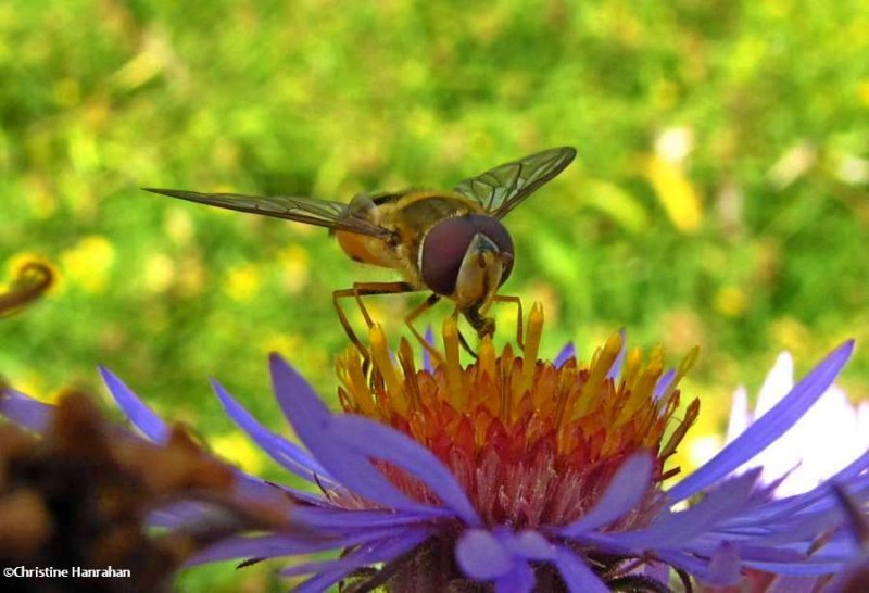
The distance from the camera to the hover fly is 6.0 centimeters.
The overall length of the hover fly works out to 1.2 centimeters.
